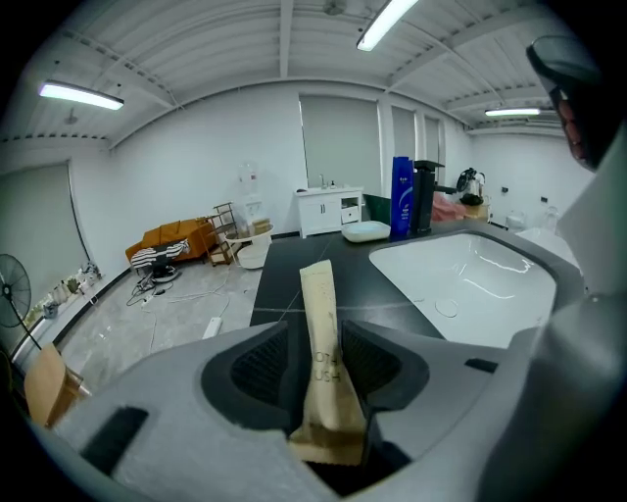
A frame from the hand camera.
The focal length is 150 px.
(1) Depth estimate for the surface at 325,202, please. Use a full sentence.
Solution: From where the picture was taken, the surface at 325,202 is about 7.1 feet away.
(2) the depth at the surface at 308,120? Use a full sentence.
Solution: The range from the camera to the surface at 308,120 is 6.7 feet.
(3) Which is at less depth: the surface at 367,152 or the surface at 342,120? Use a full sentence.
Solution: Comparing the surface at 367,152 with the surface at 342,120, the nearer to the camera is the surface at 342,120.
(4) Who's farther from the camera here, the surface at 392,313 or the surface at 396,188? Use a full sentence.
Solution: Looking at the surface at 392,313 and the surface at 396,188, the one further back is the surface at 396,188.
